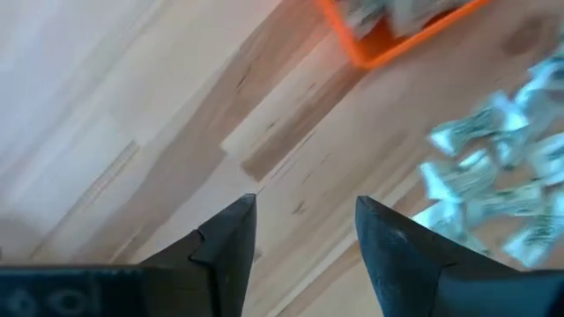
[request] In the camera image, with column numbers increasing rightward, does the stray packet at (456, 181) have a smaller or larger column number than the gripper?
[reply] larger
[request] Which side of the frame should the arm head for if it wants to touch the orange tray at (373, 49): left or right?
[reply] right
